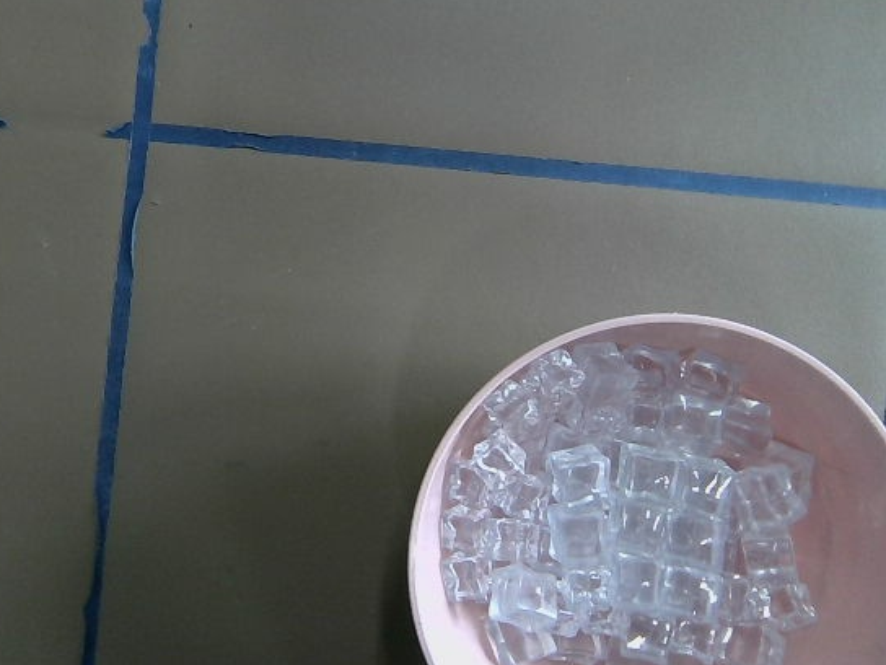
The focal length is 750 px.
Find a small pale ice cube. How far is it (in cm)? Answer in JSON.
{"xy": [466, 574], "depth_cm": 34.3}
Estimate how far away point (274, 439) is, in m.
0.401
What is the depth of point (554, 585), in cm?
33.9
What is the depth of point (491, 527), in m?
0.344
